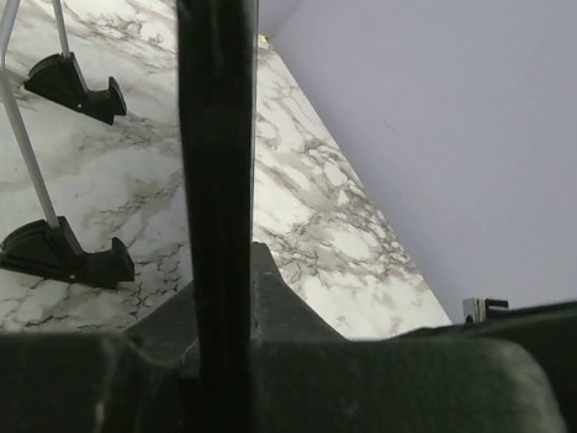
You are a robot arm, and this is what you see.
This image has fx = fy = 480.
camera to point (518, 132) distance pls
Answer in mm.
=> About 630 millimetres.
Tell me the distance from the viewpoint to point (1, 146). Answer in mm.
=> About 290 millimetres.
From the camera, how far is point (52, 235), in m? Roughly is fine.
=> About 0.24 metres.
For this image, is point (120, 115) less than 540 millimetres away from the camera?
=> Yes.
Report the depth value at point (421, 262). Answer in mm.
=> About 700 millimetres.
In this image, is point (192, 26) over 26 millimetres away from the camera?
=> Yes.
